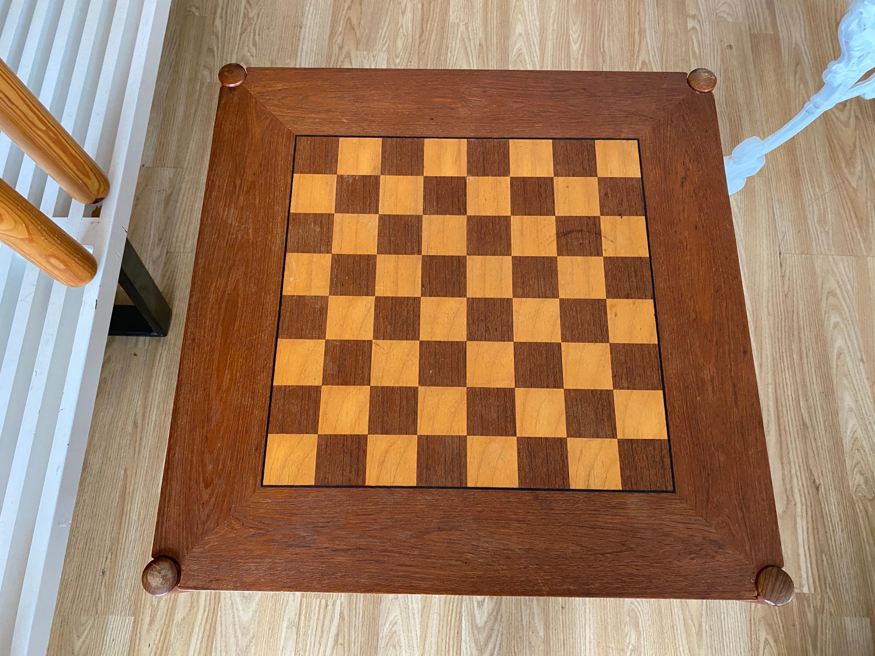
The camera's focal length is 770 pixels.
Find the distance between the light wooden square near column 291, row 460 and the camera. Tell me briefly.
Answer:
About 77.4 cm from the camera.
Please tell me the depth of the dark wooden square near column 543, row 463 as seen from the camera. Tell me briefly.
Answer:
The dark wooden square near column 543, row 463 sits about 77.2 cm away.
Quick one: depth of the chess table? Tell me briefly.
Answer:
Its depth is about 80.8 cm.
